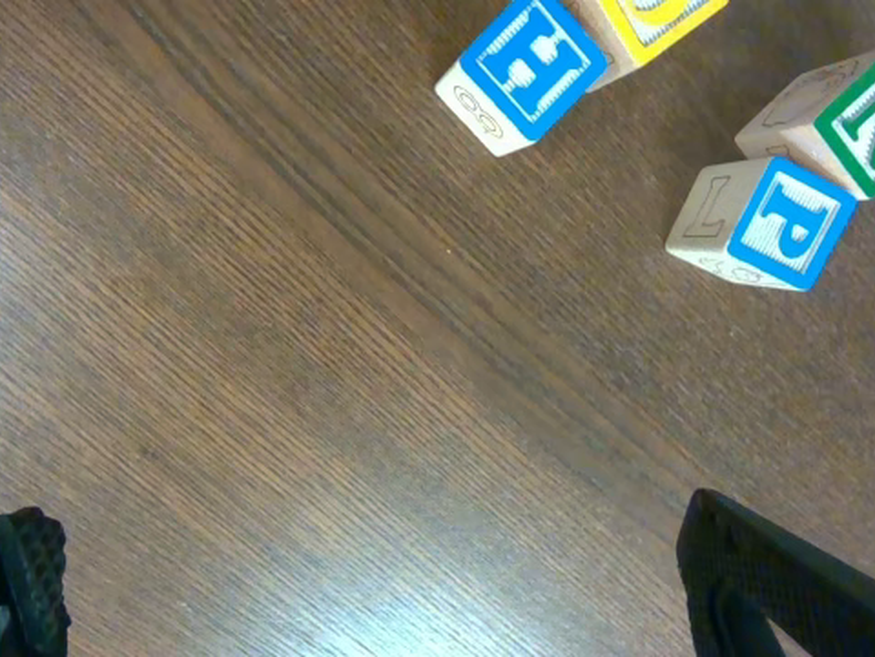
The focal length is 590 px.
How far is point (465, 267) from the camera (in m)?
0.194
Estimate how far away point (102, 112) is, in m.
0.178
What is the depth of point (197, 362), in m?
0.193
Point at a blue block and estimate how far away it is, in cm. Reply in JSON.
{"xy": [799, 210], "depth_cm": 16.6}
